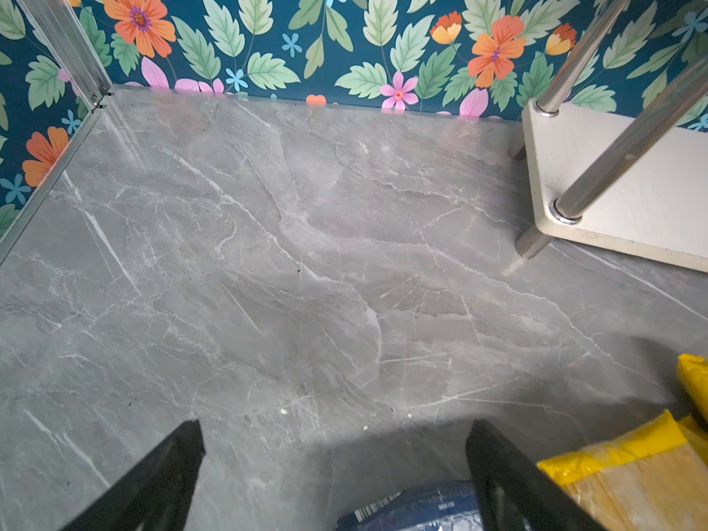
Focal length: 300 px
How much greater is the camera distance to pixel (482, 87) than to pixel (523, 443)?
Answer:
about 21 cm
